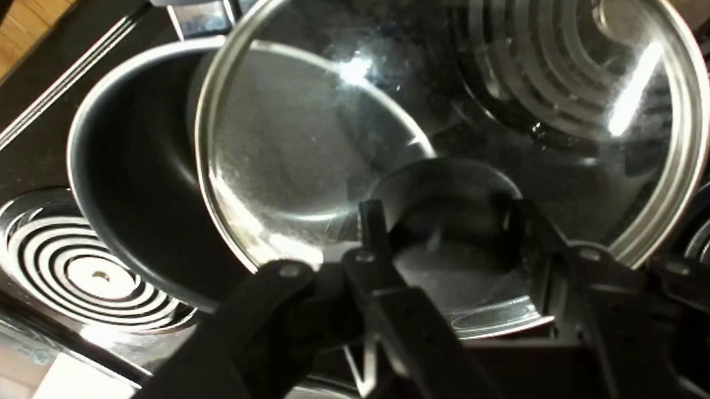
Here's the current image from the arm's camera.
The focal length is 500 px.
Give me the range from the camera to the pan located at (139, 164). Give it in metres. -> 0.305
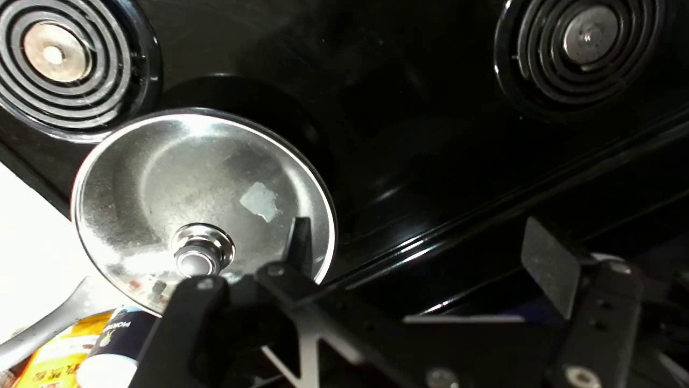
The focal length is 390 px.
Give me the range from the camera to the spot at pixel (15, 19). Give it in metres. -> 0.370
